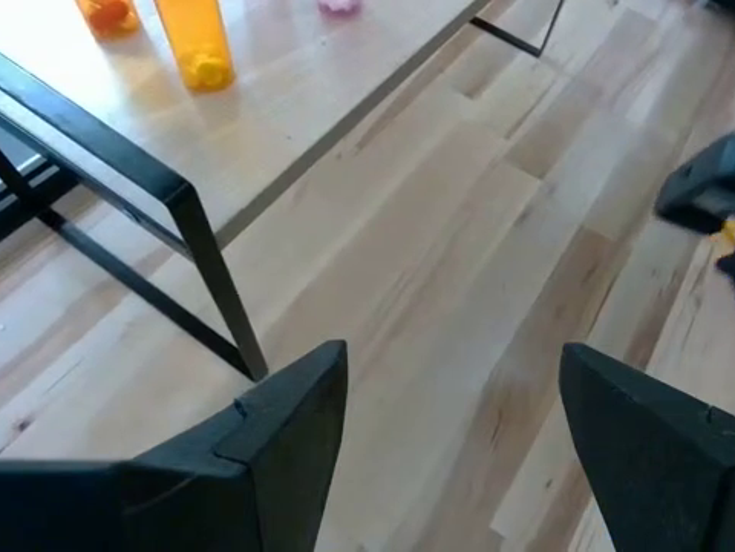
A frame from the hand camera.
Question: How far is the placed bottle @ (x=198, y=52) in front of your fingers, counting only the gripper's forward direction? (in centimeters) Tell me briefly.
Answer: 12.4 cm along the approach axis.

Question: In the eye-in-hand camera, how far vertically is the placed bottle @ (x=198, y=52) from the gripper's approach line? (in centimeters) Tell me briefly.
Answer: A correction of 7.4 cm up.

Question: Should the hand be moved left or right to match up with the placed bottle @ (x=198, y=52)? Tell me briefly.
Answer: Hmm, left.

